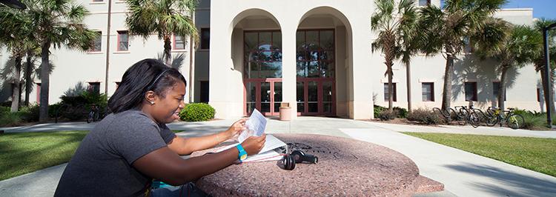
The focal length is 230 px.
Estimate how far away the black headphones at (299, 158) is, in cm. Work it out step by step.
Opposite edges: (280, 166), (317, 156)
Actual size: about 23.3 cm
Apparent size = sqrt((317 - 280)^2 + (166 - 156)^2) = 38 px
Distance = focal length * actual size / apparent size = 230 * 23.3 / 38 = 141.0 cm
